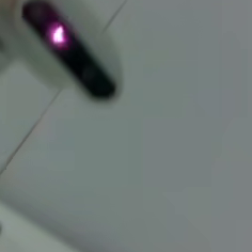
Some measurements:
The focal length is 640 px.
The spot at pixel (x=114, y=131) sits 0.71 metres from the camera.
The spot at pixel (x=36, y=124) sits 0.71 metres from the camera.
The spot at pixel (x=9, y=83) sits 0.69 metres from the camera.
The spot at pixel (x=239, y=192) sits 0.75 metres from the camera.
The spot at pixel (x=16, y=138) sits 0.71 metres from the camera.
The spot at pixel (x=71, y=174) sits 0.72 metres from the camera.
